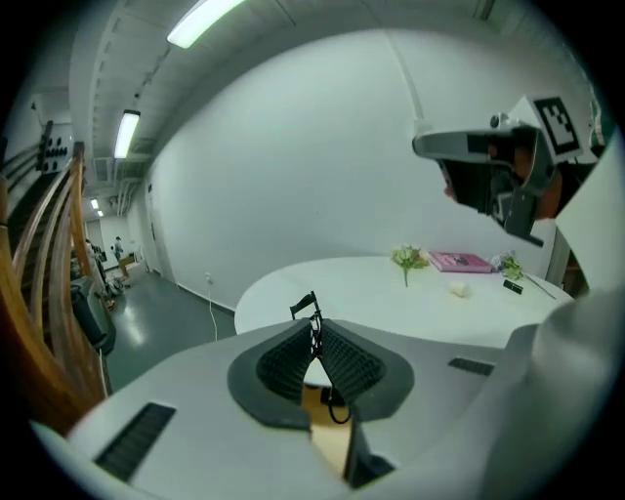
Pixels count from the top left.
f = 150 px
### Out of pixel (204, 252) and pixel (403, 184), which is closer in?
Measured from the camera, the closer of pixel (204, 252) and pixel (403, 184) is pixel (403, 184).

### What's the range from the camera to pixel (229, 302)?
Seen from the camera, pixel (229, 302) lies at a depth of 1.270 metres.

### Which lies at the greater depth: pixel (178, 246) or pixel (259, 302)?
Of pixel (178, 246) and pixel (259, 302), the more remote from the camera is pixel (178, 246).

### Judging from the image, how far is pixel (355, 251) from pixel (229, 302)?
The estimated distance from pixel (229, 302) to pixel (355, 251) is 1.272 metres.

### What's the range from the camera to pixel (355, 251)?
In this image, the depth of pixel (355, 251) is roughly 0.714 metres.

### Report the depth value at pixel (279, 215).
Pixel (279, 215) appears at a camera distance of 0.821 metres.

